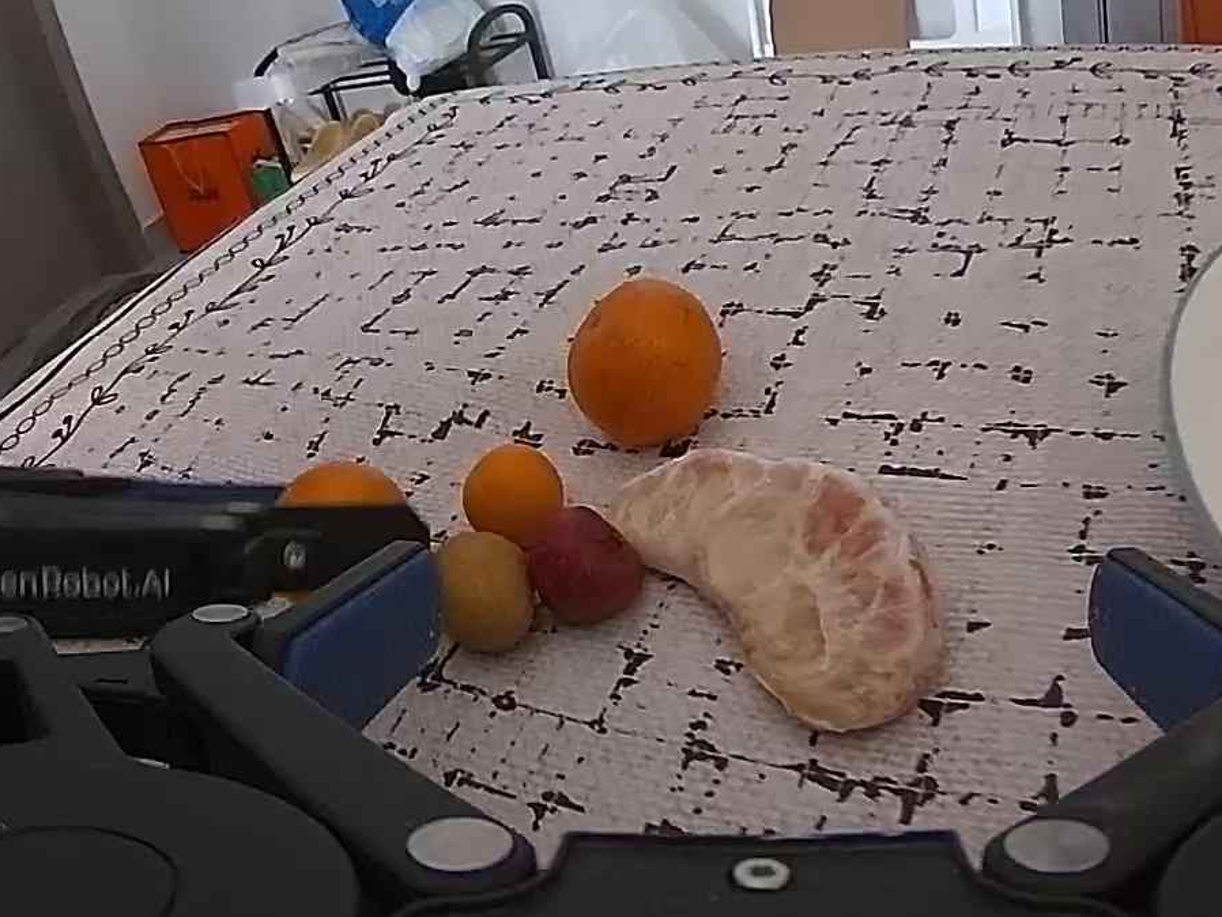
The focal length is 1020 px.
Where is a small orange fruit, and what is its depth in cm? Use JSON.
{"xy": [645, 359], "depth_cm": 24.8}
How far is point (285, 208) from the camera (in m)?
0.468
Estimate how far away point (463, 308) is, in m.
0.338
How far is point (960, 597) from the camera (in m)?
0.200
